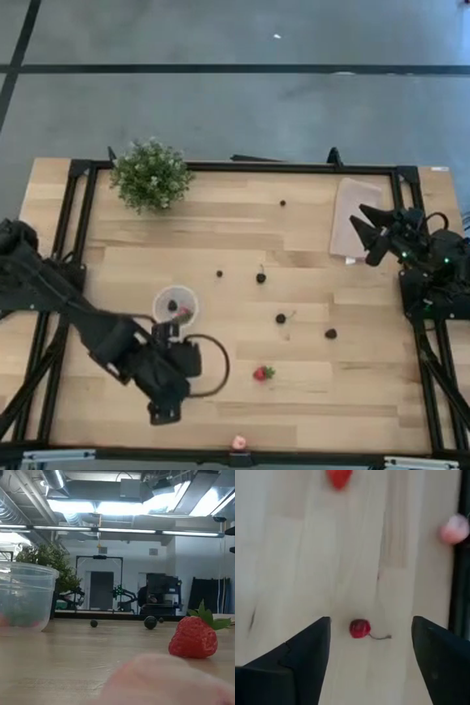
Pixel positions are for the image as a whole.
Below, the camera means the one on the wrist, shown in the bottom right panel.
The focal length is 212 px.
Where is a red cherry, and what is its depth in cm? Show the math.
Location: (360, 629)
Endpoints: (349, 628), (370, 628)
Apparent size = 370 - 349 = 21 px
Actual size ~ 2.4 cm
Depth = focal length * actual size / apparent size = 212 * 2.4 / 21 = 24.2 cm
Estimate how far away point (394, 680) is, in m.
0.256
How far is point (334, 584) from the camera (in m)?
0.255
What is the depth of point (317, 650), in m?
0.080
